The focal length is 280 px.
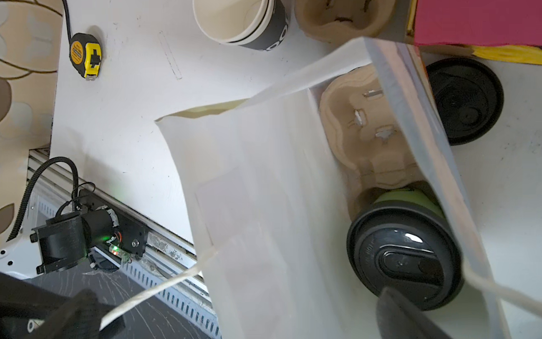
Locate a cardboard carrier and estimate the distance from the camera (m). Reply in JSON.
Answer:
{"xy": [365, 135], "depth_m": 0.344}

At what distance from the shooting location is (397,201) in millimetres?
283

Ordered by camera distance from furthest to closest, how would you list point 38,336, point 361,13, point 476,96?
point 361,13, point 476,96, point 38,336

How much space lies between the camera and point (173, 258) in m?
0.516

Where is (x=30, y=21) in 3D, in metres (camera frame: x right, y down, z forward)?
(-0.541, -0.312, 0.547)

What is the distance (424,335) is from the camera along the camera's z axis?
85 millimetres

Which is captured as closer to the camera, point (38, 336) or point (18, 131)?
point (38, 336)

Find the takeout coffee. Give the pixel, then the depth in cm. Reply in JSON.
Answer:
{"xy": [404, 252], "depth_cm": 27.7}

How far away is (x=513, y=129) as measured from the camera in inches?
12.77

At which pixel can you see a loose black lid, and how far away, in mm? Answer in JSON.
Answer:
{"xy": [465, 109], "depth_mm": 315}

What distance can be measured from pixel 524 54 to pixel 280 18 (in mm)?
236

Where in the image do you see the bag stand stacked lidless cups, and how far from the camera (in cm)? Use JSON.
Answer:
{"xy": [235, 0], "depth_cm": 28.3}

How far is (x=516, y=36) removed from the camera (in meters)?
0.268

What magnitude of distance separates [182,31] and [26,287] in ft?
1.345

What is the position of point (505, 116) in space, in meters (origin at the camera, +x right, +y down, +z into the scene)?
(0.245, -0.055, 0.325)

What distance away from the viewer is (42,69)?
23.74 inches

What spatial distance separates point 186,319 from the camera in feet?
1.691

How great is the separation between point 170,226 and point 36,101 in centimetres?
47.7

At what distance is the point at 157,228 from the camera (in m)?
0.521

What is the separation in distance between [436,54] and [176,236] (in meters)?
0.467

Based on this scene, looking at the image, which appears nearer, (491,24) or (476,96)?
(491,24)
